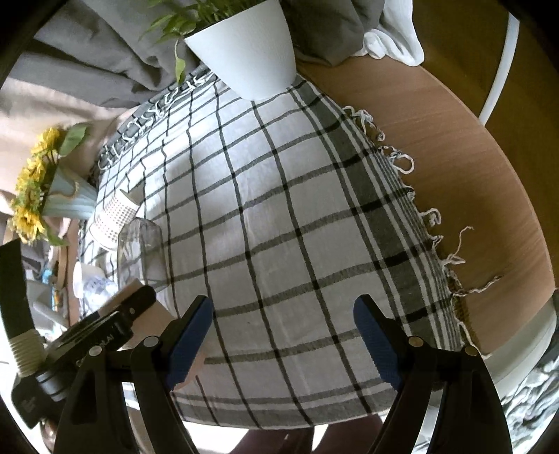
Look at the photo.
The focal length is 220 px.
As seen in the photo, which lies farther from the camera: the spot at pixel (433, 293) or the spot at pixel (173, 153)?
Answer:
The spot at pixel (173, 153)
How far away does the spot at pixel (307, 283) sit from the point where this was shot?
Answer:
0.195 metres
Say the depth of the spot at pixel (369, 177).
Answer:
0.197 metres
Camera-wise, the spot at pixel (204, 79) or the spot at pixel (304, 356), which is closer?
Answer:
The spot at pixel (304, 356)
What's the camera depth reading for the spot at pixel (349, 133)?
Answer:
0.210 metres
